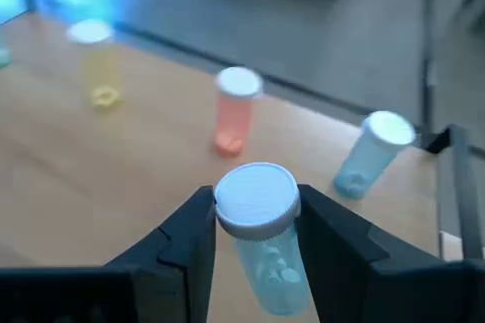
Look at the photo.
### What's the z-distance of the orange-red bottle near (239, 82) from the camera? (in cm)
It's about 19.6 cm away.

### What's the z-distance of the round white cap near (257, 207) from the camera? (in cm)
It's about 9.8 cm away.

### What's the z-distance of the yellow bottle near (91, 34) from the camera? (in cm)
It's about 20.9 cm away.

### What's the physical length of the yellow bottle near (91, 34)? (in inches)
Estimated 2.6 in.

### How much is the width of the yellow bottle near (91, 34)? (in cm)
I'd estimate 2.5 cm.

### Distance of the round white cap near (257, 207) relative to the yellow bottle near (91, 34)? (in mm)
Close to 173 mm.

